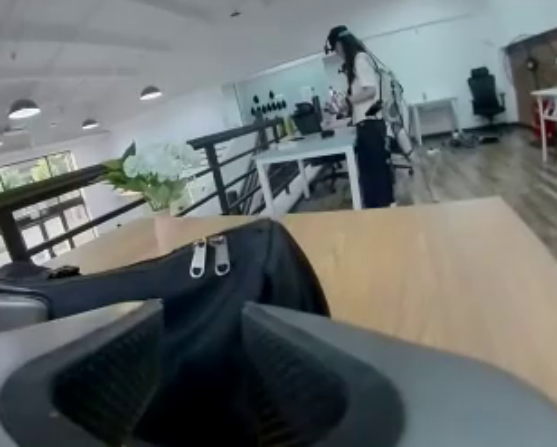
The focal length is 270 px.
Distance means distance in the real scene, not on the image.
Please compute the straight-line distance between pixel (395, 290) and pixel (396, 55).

18.0 ft.

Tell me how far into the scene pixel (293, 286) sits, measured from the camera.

0.6 ft.

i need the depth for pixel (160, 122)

17.2 ft.

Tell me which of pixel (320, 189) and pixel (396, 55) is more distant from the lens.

Pixel (396, 55).

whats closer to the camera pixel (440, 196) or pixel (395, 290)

Pixel (395, 290).

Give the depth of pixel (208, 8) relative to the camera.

13.0 ft.

